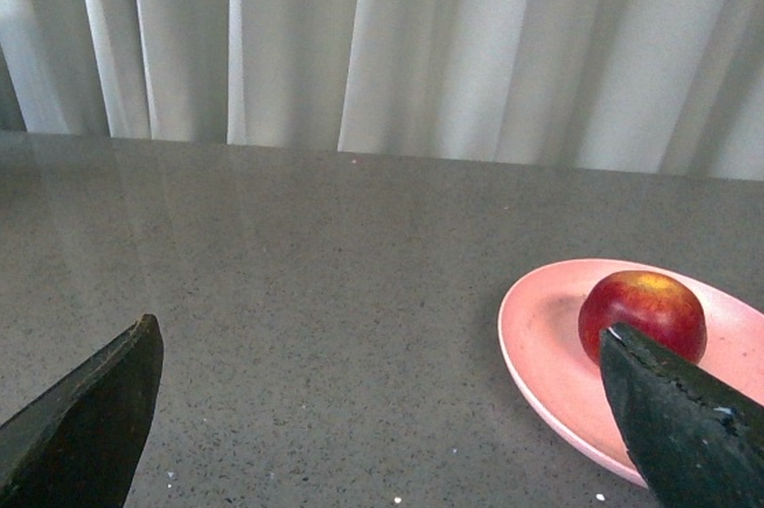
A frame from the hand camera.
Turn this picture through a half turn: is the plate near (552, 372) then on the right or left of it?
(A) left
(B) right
A

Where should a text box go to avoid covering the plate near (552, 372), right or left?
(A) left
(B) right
A

